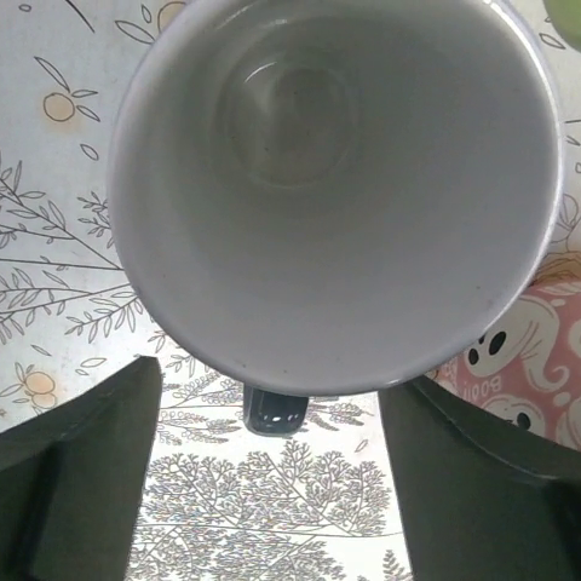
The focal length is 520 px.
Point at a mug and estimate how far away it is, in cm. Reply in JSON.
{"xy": [324, 120], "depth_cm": 13.7}
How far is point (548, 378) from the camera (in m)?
0.144
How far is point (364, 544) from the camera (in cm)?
23.9
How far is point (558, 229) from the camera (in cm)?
17.7
